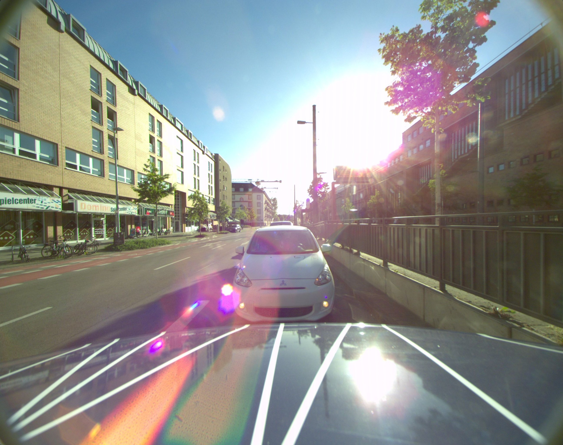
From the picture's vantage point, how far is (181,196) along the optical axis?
116ft

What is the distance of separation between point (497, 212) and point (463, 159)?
11531mm

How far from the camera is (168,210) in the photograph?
94.8 ft

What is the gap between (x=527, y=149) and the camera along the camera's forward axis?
21.8 m

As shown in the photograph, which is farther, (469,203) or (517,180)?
(469,203)

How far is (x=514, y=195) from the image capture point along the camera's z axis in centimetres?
2020

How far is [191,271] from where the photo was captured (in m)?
7.30

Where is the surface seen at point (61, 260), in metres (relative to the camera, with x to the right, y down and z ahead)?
(-12.05, 1.94, 10.77)

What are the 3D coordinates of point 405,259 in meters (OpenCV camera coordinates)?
(2.01, 0.56, 3.22)

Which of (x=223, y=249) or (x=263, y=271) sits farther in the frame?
(x=223, y=249)

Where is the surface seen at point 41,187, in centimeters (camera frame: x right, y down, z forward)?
(-1826, -282, 1495)

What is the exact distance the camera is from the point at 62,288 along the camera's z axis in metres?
5.76

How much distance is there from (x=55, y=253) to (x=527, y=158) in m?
41.9

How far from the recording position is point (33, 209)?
43.9 ft

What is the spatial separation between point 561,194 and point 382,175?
3593 centimetres

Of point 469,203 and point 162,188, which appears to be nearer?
point 162,188

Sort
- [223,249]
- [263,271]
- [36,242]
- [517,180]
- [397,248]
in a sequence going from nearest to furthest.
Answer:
1. [263,271]
2. [397,248]
3. [223,249]
4. [36,242]
5. [517,180]

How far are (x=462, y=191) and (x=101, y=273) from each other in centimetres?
4113

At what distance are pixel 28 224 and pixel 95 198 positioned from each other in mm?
4554

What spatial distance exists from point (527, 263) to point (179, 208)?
132ft

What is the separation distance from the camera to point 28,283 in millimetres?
6444

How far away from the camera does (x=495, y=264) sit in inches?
73.2

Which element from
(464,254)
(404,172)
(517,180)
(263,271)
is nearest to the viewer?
(464,254)
